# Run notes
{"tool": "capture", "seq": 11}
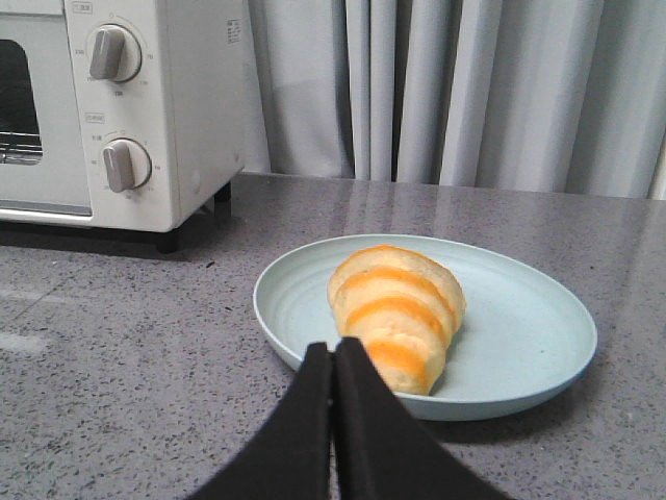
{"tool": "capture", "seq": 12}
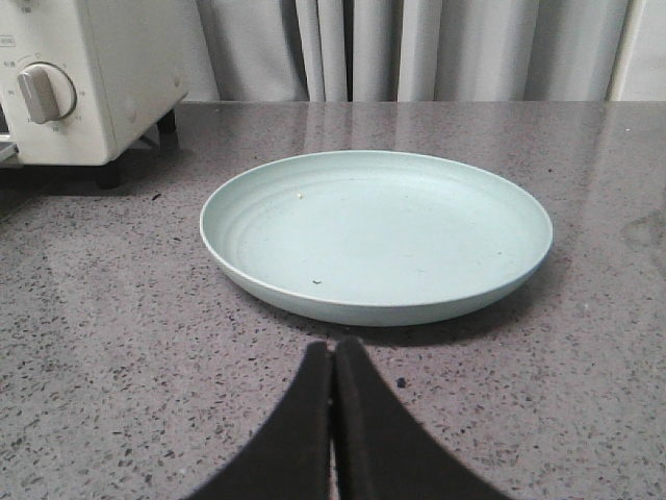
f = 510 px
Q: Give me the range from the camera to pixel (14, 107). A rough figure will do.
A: 13 inches
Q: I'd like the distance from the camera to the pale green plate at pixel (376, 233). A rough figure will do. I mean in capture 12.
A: 13 inches
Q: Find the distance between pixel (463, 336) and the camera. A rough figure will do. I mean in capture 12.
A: 9 inches
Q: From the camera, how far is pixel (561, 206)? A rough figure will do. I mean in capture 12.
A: 14 inches
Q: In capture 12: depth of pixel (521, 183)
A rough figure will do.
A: 16 inches
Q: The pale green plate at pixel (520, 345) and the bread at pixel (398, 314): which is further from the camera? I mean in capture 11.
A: The pale green plate
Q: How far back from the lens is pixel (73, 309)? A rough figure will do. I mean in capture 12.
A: 10 inches
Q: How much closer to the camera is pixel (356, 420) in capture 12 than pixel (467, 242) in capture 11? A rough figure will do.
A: 16 inches
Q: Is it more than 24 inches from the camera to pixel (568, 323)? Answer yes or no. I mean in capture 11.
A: No
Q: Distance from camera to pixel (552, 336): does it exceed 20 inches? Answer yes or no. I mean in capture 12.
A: No
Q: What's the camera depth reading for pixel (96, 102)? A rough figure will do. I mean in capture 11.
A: 14 inches
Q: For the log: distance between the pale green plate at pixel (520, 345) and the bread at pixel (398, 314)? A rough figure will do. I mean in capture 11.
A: 4 inches
